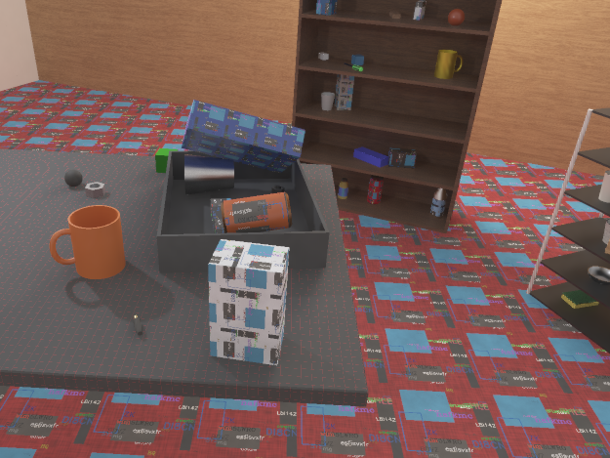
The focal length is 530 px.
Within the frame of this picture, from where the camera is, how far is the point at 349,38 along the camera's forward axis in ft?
8.57

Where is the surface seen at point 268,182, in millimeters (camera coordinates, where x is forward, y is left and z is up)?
(1283, 89, 114)

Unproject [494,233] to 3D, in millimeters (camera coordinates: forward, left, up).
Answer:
(2652, -916, -24)

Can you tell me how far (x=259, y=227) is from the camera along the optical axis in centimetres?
94.0

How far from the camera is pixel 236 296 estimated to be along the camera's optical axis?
0.70m

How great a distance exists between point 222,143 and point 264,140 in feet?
0.29

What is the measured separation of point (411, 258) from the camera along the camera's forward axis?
2.40m

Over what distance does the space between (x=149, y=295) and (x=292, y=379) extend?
29.2cm

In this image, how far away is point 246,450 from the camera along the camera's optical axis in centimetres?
145.1

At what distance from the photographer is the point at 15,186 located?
1.18 meters

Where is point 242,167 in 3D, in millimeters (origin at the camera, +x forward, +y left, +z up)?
(1274, 152, 149)

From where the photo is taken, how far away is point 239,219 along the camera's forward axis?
927mm

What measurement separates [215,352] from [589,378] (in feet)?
5.05

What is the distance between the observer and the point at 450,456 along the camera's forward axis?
149.9 centimetres

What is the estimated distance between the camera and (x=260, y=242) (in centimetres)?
92.7

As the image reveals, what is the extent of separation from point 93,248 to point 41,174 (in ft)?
1.65

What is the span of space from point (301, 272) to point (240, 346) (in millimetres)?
249

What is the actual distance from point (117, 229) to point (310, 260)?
34.3 centimetres
